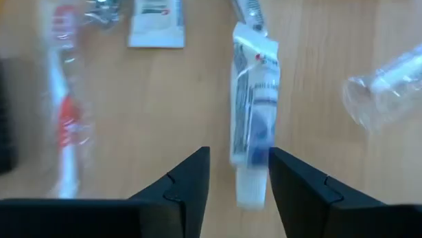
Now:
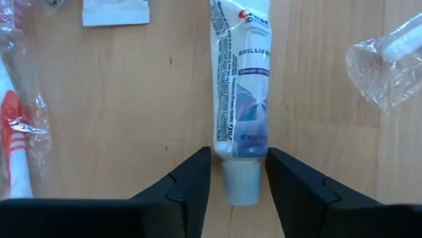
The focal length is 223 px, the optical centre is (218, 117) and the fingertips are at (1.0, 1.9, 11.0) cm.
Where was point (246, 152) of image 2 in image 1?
[257, 162]
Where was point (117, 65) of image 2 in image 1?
[155, 80]
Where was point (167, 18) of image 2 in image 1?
[198, 46]
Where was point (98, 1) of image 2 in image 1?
[144, 27]
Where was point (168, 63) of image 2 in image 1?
[197, 83]
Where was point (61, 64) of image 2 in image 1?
[108, 76]
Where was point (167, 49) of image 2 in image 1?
[197, 71]
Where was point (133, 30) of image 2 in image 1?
[171, 52]
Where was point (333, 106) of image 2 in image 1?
[329, 127]
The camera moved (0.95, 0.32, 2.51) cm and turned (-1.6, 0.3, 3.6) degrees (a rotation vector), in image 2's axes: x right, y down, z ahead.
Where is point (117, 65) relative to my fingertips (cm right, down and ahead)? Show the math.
Match in image 1: (155, 80)
Lens distortion: small
Without the rotation = (155, 80) rotated by (1.6, -0.3, -3.6) degrees = (151, 78)
Parallax in x = 151 - 117 = 34 px
Pixels from centre = 151 - 218 = -67 px
Depth = (focal length * move right - pixels from centre * move ahead) / parallax = (223 * 0.95 - (-67) * 2.51) / 34 = (211.85 - (-168.17)) / 34 = 380.02 / 34 = 11.2 cm
Right of the camera = (x - centre x) * depth / focal length = (117 - 218) * 11.2 / 223 = -5.1 cm
Down from the camera = (y - centre y) * depth / focal length = (65 - 117) * 11.2 / 223 = -2.6 cm
From the fingertips = (right, down, depth) - fingertips = (-5.1, -2.6, 11.2) - (1.0, 1.9, 11.0) = (-6.1, -4.5, 0.2) cm
Would the fingertips close on that exact spot? no
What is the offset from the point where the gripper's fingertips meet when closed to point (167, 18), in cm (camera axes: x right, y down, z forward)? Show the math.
Match in image 1: (198, 46)
Lens distortion: small
Without the rotation = (198, 46) rotated by (1.6, -0.3, -3.6) degrees = (192, 40)
Parallax in x = 192 - 167 = 25 px
Pixels from centre = 192 - 218 = -26 px
Depth = (focal length * move right - pixels from centre * move ahead) / parallax = (223 * 0.95 - (-26) * 2.51) / 25 = (211.85 - (-65.26)) / 25 = 277.11 / 25 = 11.1 cm
Right of the camera = (x - centre x) * depth / focal length = (167 - 218) * 11.1 / 223 = -2.5 cm
Down from the camera = (y - centre y) * depth / focal length = (18 - 117) * 11.1 / 223 = -4.9 cm
From the fingertips = (right, down, depth) - fingertips = (-2.5, -4.9, 11.1) - (1.0, 1.9, 11.0) = (-3.5, -6.8, 0.1) cm
Would the fingertips close on that exact spot? no
